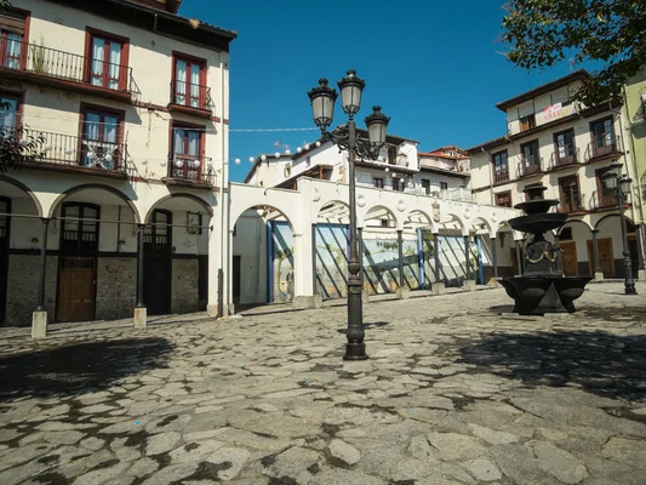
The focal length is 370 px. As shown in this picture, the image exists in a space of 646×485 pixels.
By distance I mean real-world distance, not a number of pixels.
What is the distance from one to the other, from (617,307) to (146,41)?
706 inches

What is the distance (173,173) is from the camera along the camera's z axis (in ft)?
46.1

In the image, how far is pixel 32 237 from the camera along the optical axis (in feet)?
43.9

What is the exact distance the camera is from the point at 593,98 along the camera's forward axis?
518 cm

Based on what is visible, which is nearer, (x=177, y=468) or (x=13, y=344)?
(x=177, y=468)

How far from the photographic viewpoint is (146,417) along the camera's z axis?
3.52m

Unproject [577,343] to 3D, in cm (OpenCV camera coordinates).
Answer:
(405, 161, 589)

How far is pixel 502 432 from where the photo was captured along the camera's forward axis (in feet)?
9.38

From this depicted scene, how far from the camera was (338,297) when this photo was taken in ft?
68.2

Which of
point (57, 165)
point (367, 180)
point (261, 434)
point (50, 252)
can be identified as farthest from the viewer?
point (367, 180)

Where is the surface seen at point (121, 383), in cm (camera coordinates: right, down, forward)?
(-261, 184, 484)

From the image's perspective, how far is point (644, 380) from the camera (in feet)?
13.0

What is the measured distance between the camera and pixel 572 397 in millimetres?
3548

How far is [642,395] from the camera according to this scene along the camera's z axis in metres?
3.50

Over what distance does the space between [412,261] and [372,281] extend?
3.75 meters

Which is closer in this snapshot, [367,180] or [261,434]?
[261,434]

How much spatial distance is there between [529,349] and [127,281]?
47.0 ft

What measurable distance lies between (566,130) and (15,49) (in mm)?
30428

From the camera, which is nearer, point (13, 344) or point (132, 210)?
point (13, 344)

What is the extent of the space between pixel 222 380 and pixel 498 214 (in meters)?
25.0

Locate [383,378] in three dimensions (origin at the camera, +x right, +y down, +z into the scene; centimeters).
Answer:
(73, 164, 446)

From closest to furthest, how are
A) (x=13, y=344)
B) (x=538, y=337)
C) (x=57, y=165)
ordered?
(x=538, y=337)
(x=13, y=344)
(x=57, y=165)

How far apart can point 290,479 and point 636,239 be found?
92.3ft
